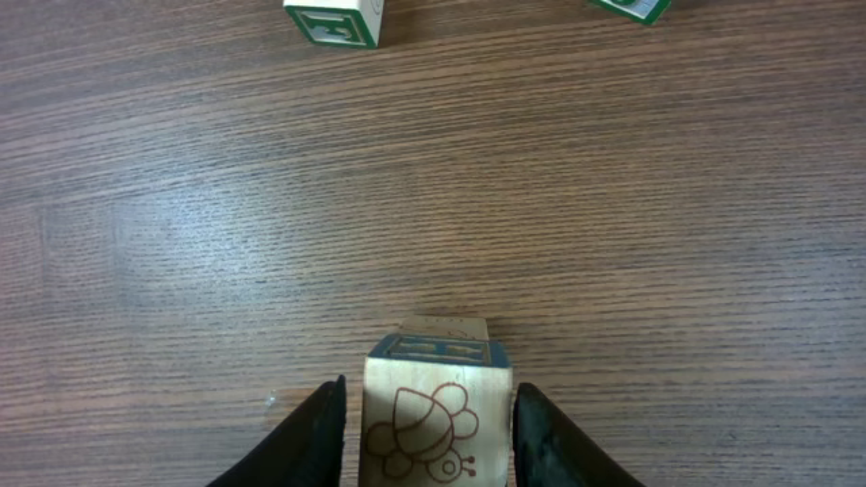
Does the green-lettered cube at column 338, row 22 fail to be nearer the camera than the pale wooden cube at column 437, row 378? yes
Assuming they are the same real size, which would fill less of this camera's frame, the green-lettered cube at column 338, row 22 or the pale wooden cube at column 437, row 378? the green-lettered cube
